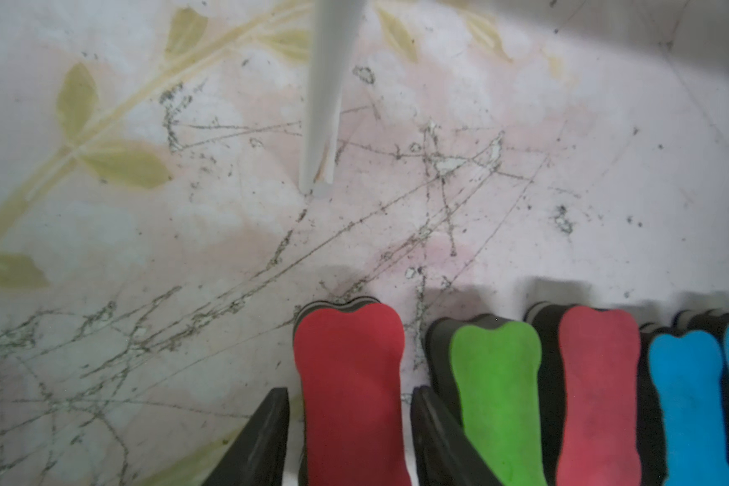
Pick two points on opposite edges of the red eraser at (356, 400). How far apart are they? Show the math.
Physical span ~ 3.1 cm
Edge pixels: (304, 403), (400, 399)
Span in the image = sqrt((400 - 304)**2 + (403 - 399)**2) = 96 px
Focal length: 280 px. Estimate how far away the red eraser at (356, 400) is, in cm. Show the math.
Depth = focal length * physical span / span in the image = 280 * 3.1 / 96 = 9.0 cm
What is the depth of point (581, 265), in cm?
13.4
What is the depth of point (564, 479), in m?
0.106
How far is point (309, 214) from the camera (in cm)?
11.3
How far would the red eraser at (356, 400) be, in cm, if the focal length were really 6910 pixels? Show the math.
Depth = focal length * physical span / span in the image = 6910 * 3.1 / 96 = 223.1 cm
